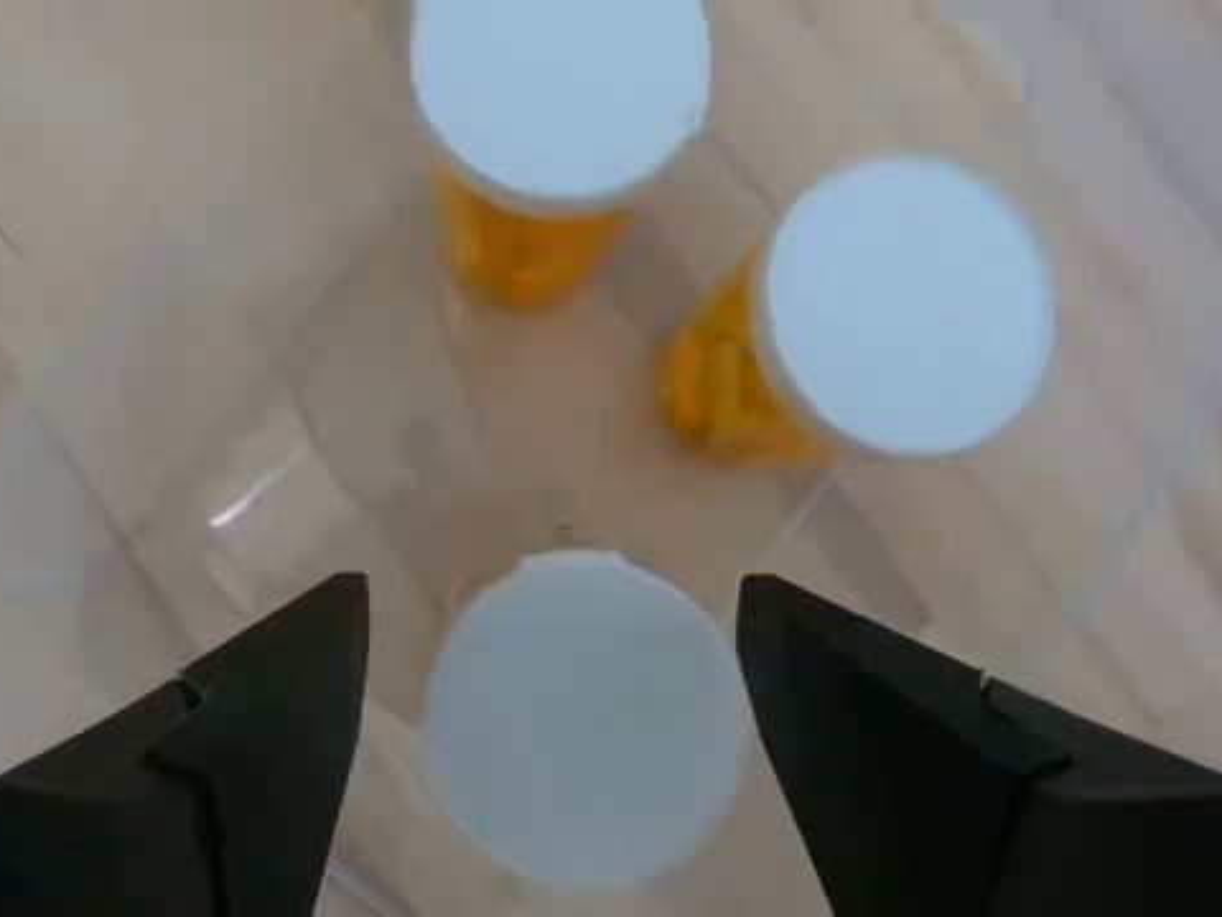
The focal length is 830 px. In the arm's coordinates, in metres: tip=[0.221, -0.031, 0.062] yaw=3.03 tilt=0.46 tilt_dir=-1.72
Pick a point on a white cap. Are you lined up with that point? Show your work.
White cap: at (584, 722)
Going straight down, the gripper lands at: (568, 604)
Offset right in the picture ≈ 0.002 m
Offset up in the picture ≈ -0.016 m
Picture right, in the arm's axes = (cos(yaw), sin(yaw)) = (cos(3.03), sin(3.03)) = (-0.994, 0.111)
Picture up, in the arm's axes = (-sin(yaw), cos(yaw)) = (-0.111, -0.994)
Move = offset right × picture right + offset up × picture up = 0.002 × (-0.994, 0.111) + (-0.016) × (-0.111, -0.994) = (0.000, 0.016) m
Target = tip + move = (0.221, -0.031) + (0.000, 0.016) = (0.221, -0.015) m
Distance to move = √(0.000² + 0.016²) = 0.016 m
Lined up (within 0.02 m)? 0.016 < 0.02, so yes
